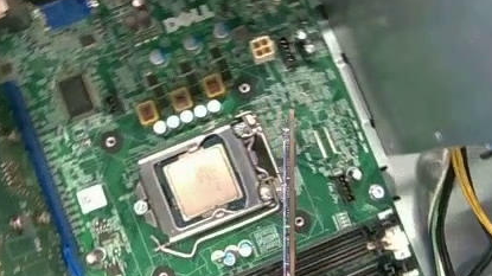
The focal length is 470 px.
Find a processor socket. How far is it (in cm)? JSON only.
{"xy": [212, 180], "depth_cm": 23.7}
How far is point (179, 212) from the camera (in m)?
0.237
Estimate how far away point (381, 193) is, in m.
0.243
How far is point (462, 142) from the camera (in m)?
0.165
